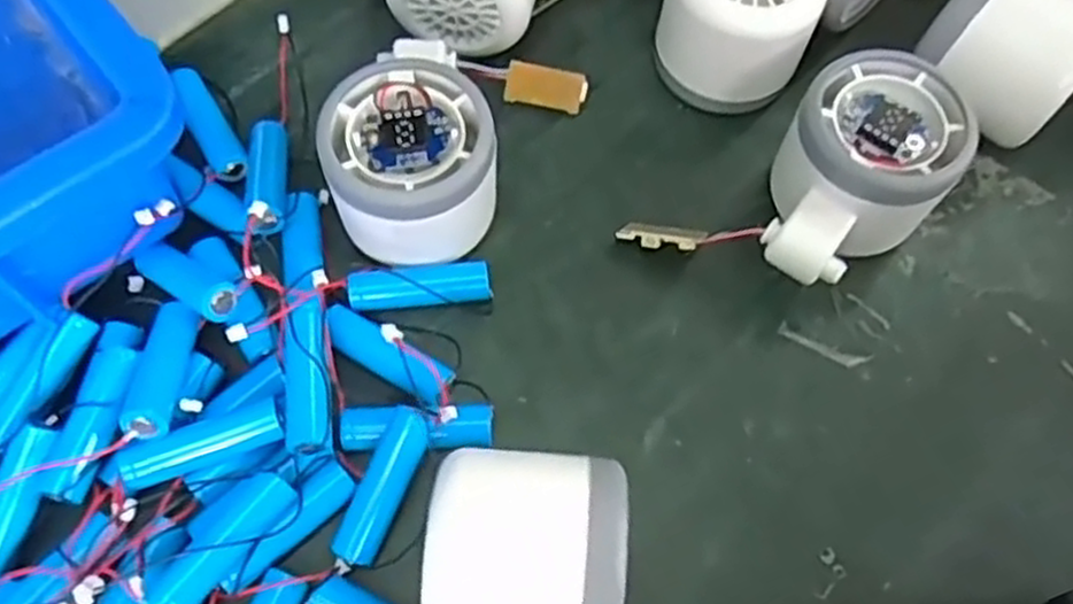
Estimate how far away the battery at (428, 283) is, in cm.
31.5
